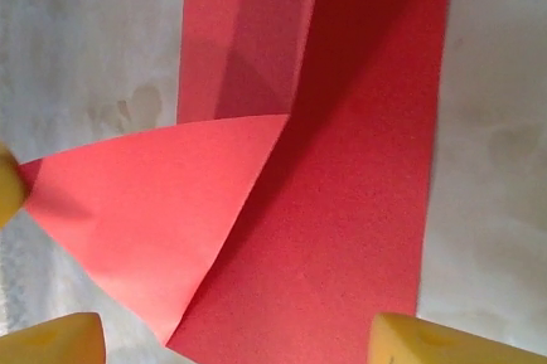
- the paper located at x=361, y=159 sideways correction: Right: 32 mm.
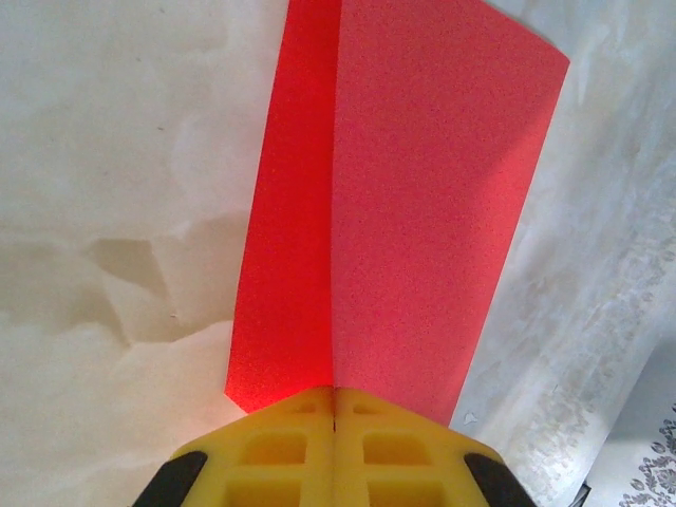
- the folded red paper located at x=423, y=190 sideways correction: Right: 22 mm.
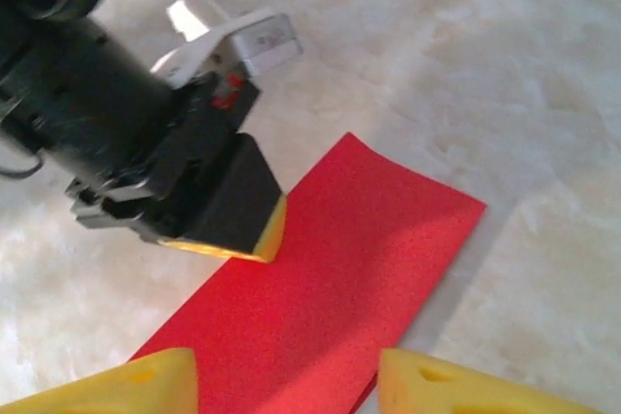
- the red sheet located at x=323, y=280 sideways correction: Right: 20 mm.
